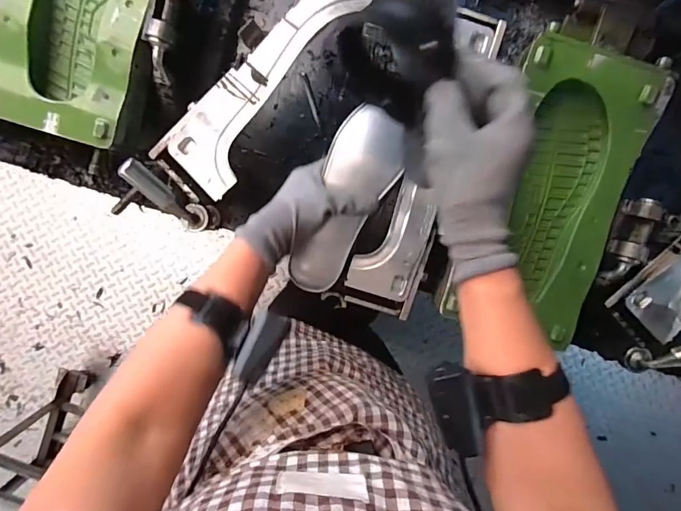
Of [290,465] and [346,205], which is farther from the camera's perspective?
[346,205]

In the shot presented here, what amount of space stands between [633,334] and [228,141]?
1.894ft

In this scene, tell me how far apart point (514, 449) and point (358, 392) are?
6.11 inches

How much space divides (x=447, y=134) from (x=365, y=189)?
152 millimetres

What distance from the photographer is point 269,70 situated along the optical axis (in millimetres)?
470

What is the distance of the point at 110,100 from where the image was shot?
47.7 cm

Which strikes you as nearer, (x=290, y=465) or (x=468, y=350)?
(x=290, y=465)

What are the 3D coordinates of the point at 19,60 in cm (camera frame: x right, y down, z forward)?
(-37.6, -22.8, 47.3)

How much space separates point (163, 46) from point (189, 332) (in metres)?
0.332

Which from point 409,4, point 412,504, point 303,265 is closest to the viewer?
point 412,504

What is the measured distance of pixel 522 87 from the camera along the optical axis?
0.969ft

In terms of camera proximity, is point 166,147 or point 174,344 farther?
point 166,147

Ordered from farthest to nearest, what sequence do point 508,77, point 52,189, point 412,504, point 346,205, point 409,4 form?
1. point 52,189
2. point 346,205
3. point 409,4
4. point 508,77
5. point 412,504

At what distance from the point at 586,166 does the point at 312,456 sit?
472 millimetres

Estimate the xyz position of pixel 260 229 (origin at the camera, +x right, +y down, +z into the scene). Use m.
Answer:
(-0.082, -0.027, 0.417)

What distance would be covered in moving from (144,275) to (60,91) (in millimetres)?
936

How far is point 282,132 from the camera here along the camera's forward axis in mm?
647

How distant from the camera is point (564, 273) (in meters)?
0.508

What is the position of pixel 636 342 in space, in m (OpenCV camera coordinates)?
(0.392, 0.115, 0.535)

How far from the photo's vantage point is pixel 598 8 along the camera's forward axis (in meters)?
0.466

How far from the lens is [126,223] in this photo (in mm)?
1311

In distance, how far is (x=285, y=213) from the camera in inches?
16.78

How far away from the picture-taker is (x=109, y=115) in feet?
1.567
